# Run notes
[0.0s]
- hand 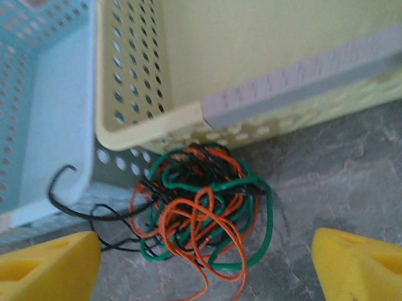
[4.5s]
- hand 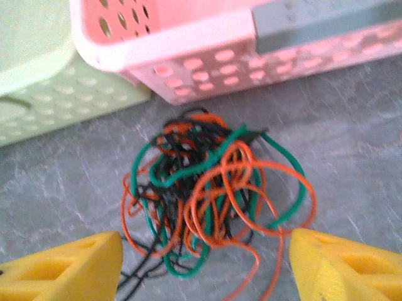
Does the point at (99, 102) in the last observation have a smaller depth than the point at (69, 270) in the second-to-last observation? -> No.
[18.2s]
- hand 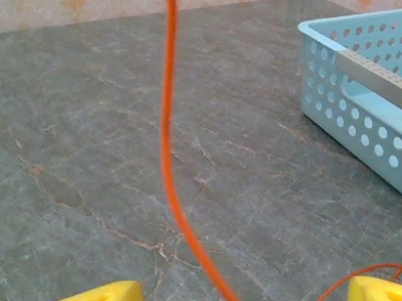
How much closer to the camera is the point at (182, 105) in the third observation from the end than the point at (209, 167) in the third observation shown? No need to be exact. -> 4 inches.
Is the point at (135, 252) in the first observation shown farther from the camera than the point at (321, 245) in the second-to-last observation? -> Yes.
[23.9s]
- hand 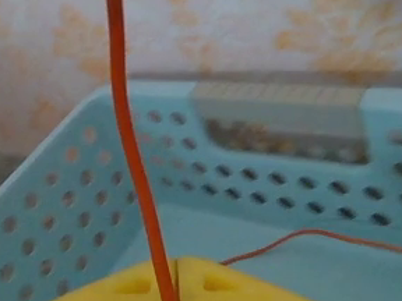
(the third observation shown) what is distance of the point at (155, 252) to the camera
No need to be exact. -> 10 inches.
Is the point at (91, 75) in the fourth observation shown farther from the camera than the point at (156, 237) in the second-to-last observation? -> Yes.
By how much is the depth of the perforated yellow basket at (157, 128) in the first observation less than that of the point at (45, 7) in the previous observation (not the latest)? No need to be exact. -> 18 inches.
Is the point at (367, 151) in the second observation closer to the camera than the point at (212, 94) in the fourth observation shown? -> Yes.
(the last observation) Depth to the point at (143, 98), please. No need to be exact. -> 10 inches.
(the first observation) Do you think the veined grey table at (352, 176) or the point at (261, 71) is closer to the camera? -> The veined grey table at (352, 176).
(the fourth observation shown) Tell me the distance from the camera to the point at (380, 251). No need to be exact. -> 10 inches.
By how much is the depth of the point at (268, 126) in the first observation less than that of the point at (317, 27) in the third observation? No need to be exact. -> 7 inches.
